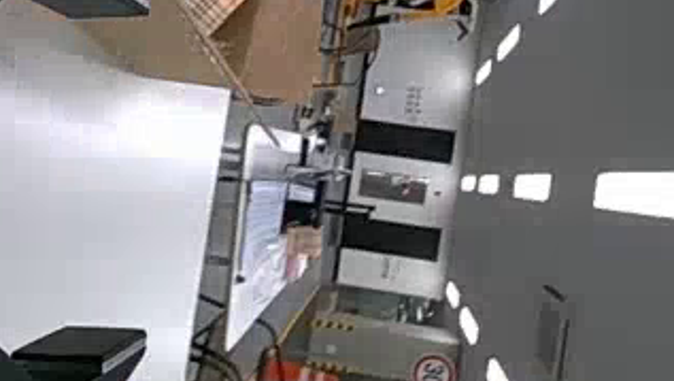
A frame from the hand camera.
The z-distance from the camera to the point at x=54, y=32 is 14.7 in.
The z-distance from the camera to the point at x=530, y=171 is 216.7 in.
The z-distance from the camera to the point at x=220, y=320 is 79.5 in.
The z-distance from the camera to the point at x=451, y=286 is 388.3 in.
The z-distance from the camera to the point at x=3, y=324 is 14.5 in.
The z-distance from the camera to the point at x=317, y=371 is 193.6 in.
